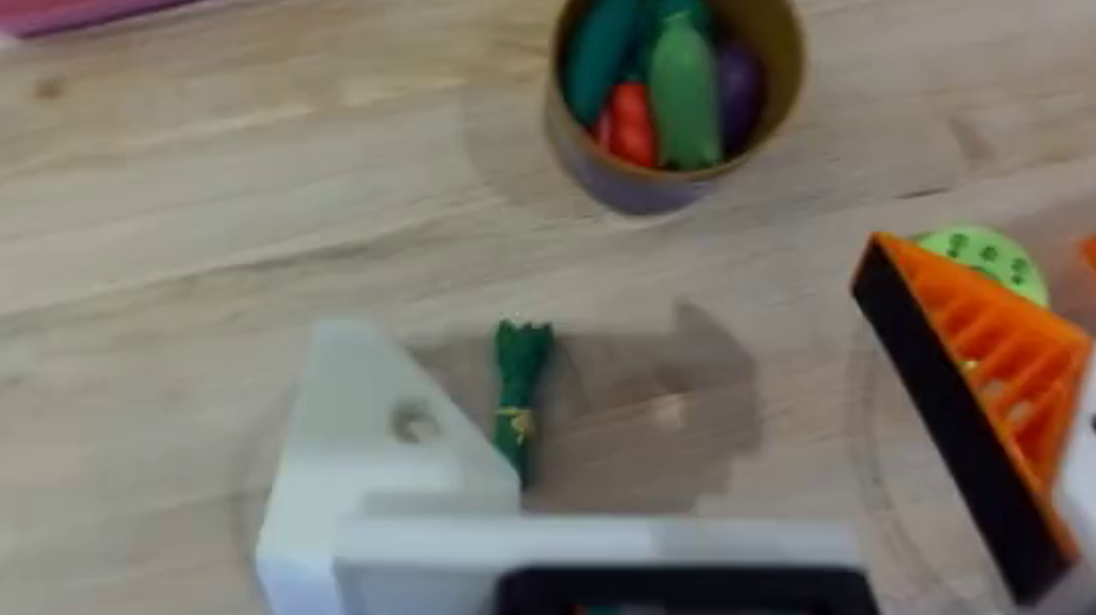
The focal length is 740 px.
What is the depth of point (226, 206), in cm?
50.8
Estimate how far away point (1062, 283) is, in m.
0.481
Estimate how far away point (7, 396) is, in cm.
47.0
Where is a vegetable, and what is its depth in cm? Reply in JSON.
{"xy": [607, 25], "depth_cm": 44.2}
